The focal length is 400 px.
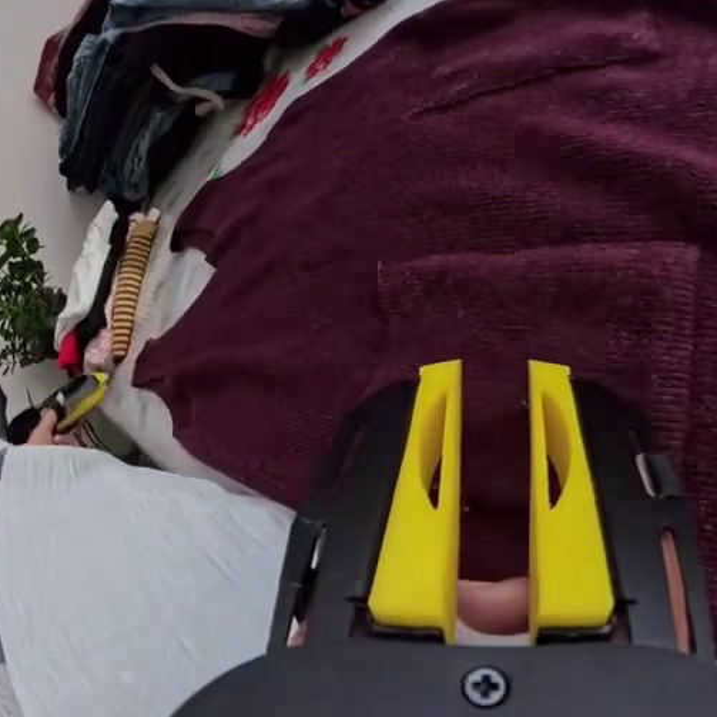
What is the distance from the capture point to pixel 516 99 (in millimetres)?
247

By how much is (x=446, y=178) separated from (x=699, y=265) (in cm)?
18.5

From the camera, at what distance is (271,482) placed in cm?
32.5

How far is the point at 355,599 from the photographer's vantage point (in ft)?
0.206

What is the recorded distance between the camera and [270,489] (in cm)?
32.3

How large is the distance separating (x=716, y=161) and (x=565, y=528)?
21.6 cm

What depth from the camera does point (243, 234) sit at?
49.6 centimetres

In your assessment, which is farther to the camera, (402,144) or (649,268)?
(402,144)

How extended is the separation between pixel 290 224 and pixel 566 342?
0.318 meters

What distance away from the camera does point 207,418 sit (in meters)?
0.437

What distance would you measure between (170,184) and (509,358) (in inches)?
46.29

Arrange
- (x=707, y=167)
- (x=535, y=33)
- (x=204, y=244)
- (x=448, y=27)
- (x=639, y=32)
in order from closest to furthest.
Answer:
(x=707, y=167)
(x=639, y=32)
(x=535, y=33)
(x=448, y=27)
(x=204, y=244)

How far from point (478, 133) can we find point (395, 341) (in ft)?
0.549

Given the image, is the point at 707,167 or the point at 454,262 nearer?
the point at 707,167

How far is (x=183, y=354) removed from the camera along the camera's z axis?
526 mm

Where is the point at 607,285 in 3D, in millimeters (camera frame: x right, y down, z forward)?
(122, -39, 172)

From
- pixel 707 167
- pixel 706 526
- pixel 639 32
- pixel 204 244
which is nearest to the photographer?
pixel 706 526

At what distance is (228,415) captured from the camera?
1.315 feet

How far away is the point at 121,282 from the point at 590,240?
1.053 m

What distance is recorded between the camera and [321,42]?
25.10 inches

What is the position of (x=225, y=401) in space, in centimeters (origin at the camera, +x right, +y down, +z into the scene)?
(-13.8, 4.2, 41.1)

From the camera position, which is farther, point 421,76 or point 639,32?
point 421,76

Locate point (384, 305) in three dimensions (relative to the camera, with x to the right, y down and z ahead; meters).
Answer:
(0.017, -0.037, 0.280)
